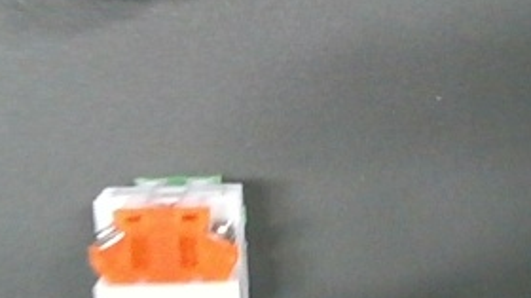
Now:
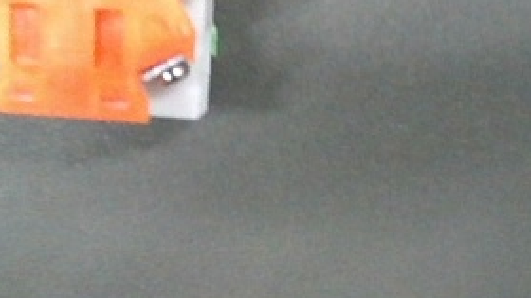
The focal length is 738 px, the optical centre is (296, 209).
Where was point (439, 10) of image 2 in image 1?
out of view
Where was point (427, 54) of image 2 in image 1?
out of view
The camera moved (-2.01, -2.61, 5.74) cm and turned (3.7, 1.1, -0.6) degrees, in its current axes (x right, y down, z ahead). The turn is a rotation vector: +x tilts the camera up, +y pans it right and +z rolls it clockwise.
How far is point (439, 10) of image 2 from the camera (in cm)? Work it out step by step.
Match in image 1: out of view, so can't triangulate
Depth by eye ~ 13.3 cm
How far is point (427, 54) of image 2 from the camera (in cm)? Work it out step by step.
Match in image 1: out of view, so can't triangulate
Depth by eye ~ 13.5 cm
